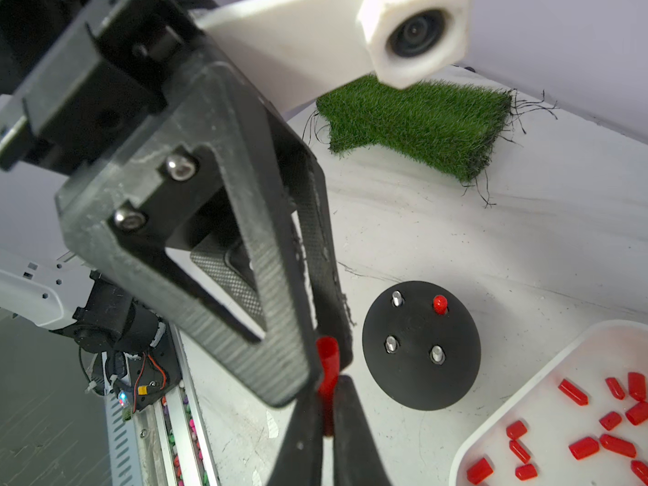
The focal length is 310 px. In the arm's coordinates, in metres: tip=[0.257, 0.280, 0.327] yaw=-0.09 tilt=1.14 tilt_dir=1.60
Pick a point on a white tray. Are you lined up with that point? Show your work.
White tray: at (580, 364)
Going straight down, the gripper lands at: (325, 394)
Gap right in the image ≈ 0.202 m
Gap up in the image ≈ 0.069 m
Image right, in the arm's axes = (cos(yaw), sin(yaw)) = (cos(-0.09), sin(-0.09)) = (0.996, -0.090)
Image up, in the arm's axes = (-sin(yaw), cos(yaw)) = (0.090, 0.996)
Move = gap right × image right + gap up × image up = 0.202 × (0.996, -0.090) + 0.069 × (0.090, 0.996) = (0.207, 0.051) m
Goal = tip + move = (0.257, 0.280) + (0.207, 0.051) = (0.464, 0.331) m
Distance to move = √(0.207² + 0.051²) = 0.213 m
Lined up (within 0.02 m)? 0.213 ≥ 0.02, so no
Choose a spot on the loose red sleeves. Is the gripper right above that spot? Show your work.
Loose red sleeves: at (616, 445)
Going straight down, the gripper lands at: (325, 394)
Gap right in the image ≈ 0.200 m
Gap up in the image ≈ 0.004 m
Image right, in the arm's axes = (cos(yaw), sin(yaw)) = (cos(-0.09), sin(-0.09)) = (0.996, -0.090)
Image up, in the arm's axes = (-sin(yaw), cos(yaw)) = (0.090, 0.996)
Move = gap right × image right + gap up × image up = 0.200 × (0.996, -0.090) + 0.004 × (0.090, 0.996) = (0.200, -0.014) m
Goal = tip + move = (0.257, 0.280) + (0.200, -0.014) = (0.457, 0.266) m
Distance to move = √(0.200² + (-0.014)²) = 0.200 m
Lined up (within 0.02 m)? 0.200 ≥ 0.02, so no
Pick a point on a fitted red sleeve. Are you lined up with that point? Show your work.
Fitted red sleeve: at (440, 303)
Going straight down, the gripper lands at: (325, 394)
Gap right in the image ≈ 0.062 m
Gap up in the image ≈ 0.097 m
Image right, in the arm's axes = (cos(yaw), sin(yaw)) = (cos(-0.09), sin(-0.09)) = (0.996, -0.090)
Image up, in the arm's axes = (-sin(yaw), cos(yaw)) = (0.090, 0.996)
Move = gap right × image right + gap up × image up = 0.062 × (0.996, -0.090) + 0.097 × (0.090, 0.996) = (0.070, 0.091) m
Goal = tip + move = (0.257, 0.280) + (0.070, 0.091) = (0.327, 0.371) m
Distance to move = √(0.070² + 0.091²) = 0.115 m
Lined up (within 0.02 m)? 0.115 ≥ 0.02, so no
